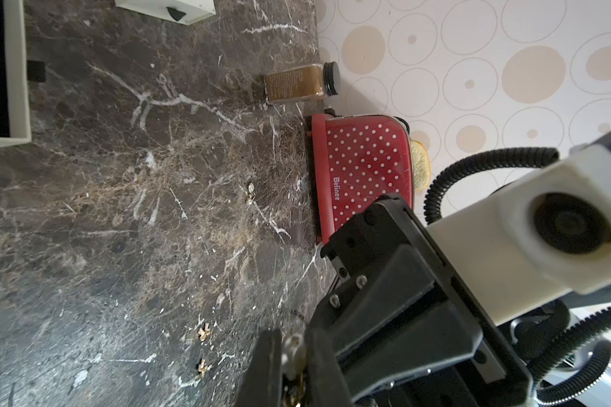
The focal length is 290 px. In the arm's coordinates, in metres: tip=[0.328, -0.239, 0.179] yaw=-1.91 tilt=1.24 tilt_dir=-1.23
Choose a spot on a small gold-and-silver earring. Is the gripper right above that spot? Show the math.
Small gold-and-silver earring: pixel (292, 369)
Going straight down, the gripper lands at: (14, 298)
Error right in the picture ≈ -0.005 m (measured in the arm's xy plane; from this camera angle, the point appears right of the landing spot)
Error up in the picture ≈ -0.005 m
Picture right, in the arm's axes = (cos(yaw), sin(yaw)) = (cos(-1.91), sin(-1.91)) = (-0.333, -0.943)
Picture up, in the arm's axes = (-sin(yaw), cos(yaw)) = (0.943, -0.333)
Move = error right × picture right + error up × picture up = -0.005 × (-0.333, -0.943) + (-0.005) × (0.943, -0.333) = (-0.003, 0.006) m
Target = tip + move = (0.328, -0.239) + (-0.003, 0.006) = (0.325, -0.233) m
Distance to move = √((-0.003)² + 0.006²) = 0.007 m
Lined up (within 0.02 m)? 0.007 < 0.02, so yes
